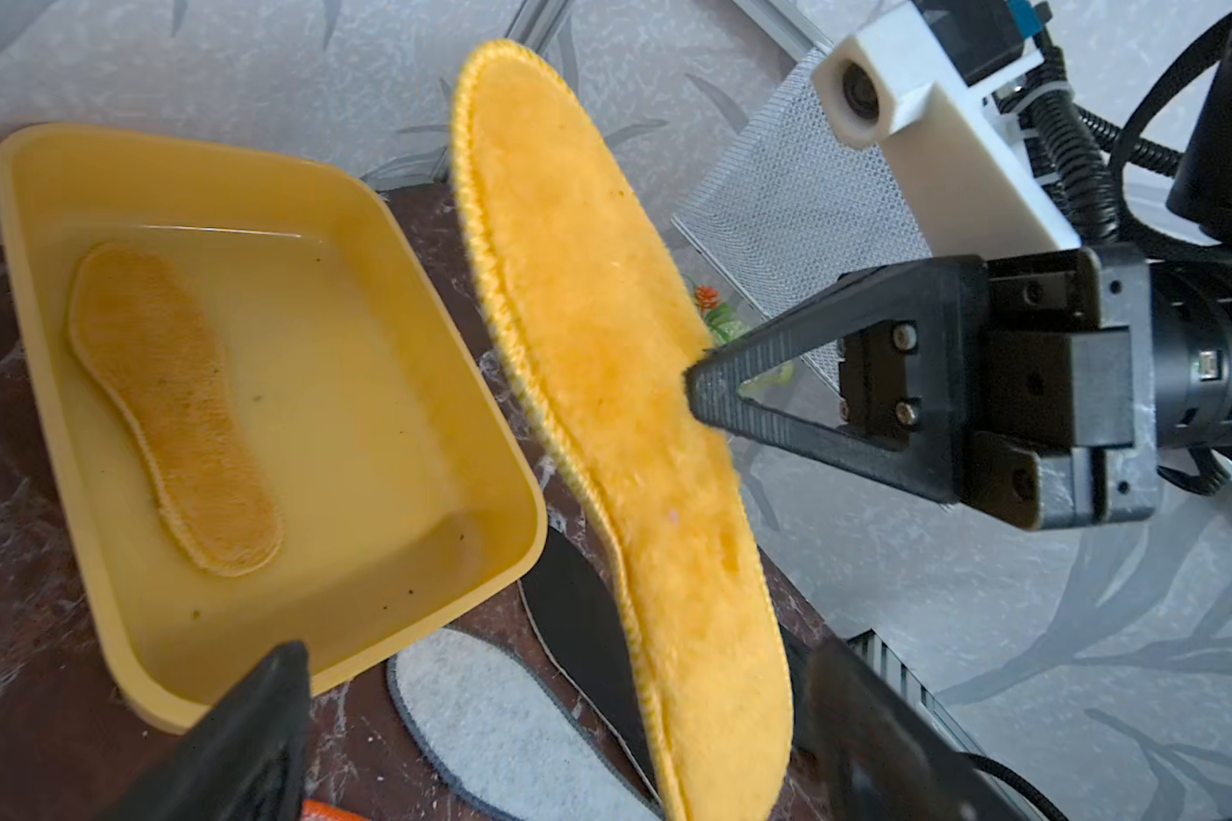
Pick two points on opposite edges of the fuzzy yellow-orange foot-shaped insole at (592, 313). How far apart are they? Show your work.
True size: about 23.0 cm
Opposite edges: (497, 41), (768, 811)
Size in pixels = sqrt((768 - 497)^2 + (811 - 41)^2) = 816 px
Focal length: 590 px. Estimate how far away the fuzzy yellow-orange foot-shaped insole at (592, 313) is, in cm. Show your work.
Depth = focal length * true size / size in pixels = 590 * 23.0 / 816 = 16.6 cm
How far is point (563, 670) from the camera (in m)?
0.413
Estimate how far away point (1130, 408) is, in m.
0.142
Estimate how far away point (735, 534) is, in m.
0.182
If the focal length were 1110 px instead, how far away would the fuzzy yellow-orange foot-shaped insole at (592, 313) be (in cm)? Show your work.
Depth = focal length * true size / size in pixels = 1110 * 23.0 / 816 = 31.3 cm
